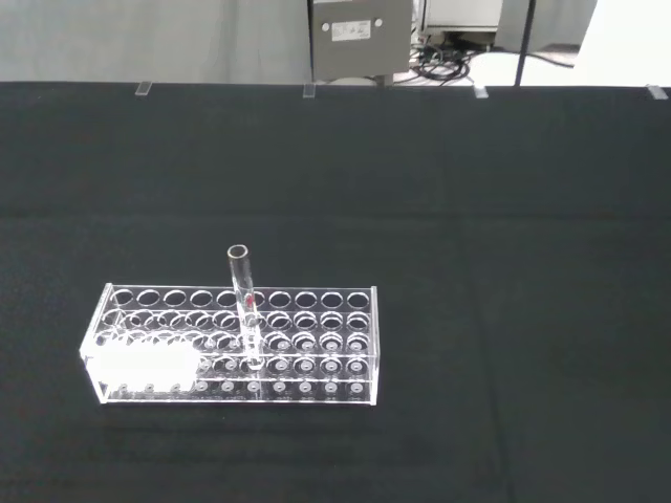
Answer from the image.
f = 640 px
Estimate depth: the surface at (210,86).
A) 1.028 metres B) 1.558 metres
A)
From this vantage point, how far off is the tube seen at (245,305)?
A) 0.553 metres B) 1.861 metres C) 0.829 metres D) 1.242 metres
A)
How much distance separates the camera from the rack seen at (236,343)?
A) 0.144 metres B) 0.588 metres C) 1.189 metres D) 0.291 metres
B)
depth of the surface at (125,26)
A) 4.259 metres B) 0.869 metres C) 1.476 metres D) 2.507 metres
C)
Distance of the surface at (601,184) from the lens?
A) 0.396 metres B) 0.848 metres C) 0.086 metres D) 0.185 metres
B)
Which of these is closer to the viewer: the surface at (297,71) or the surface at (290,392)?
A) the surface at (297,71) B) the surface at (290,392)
B)
